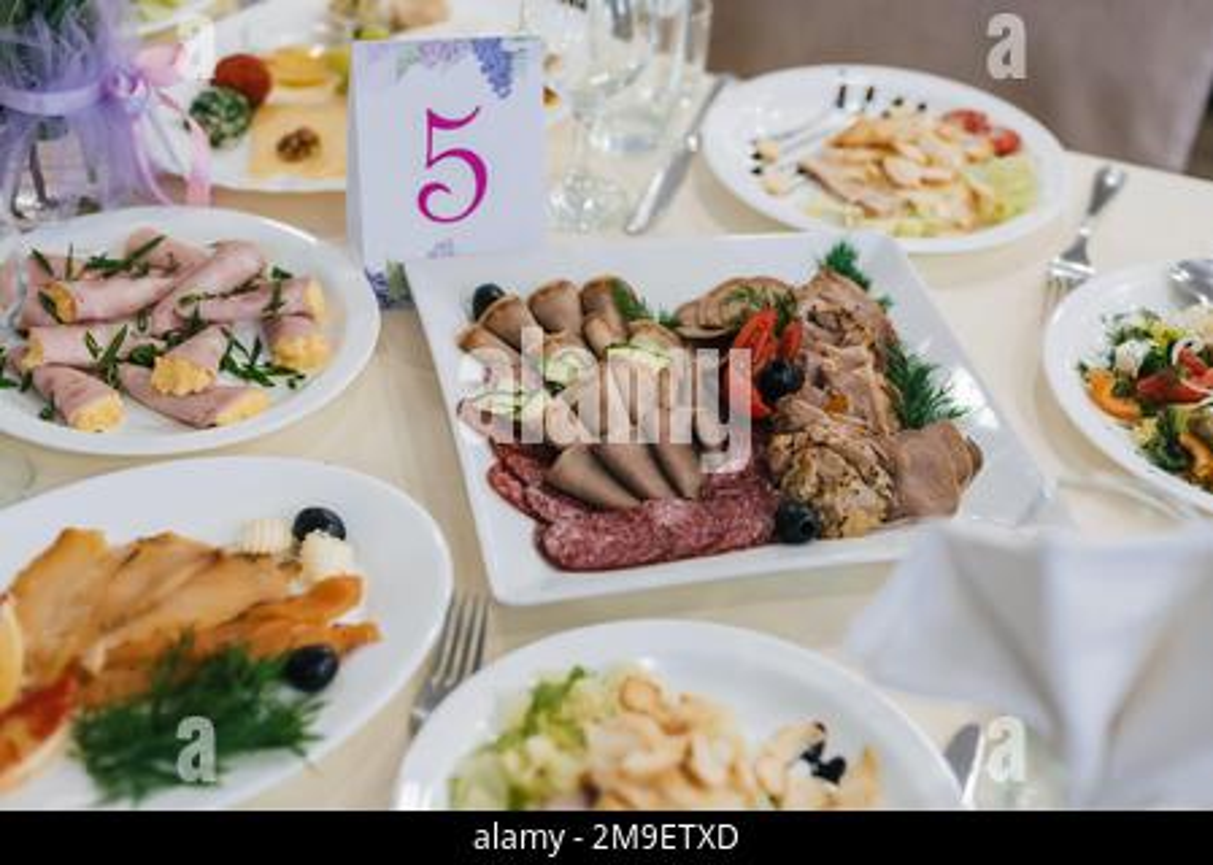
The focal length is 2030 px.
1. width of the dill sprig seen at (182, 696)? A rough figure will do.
6 cm
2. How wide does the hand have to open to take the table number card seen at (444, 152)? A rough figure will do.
11 cm
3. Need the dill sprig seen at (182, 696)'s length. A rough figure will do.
10 cm
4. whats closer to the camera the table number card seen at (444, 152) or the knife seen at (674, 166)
the table number card
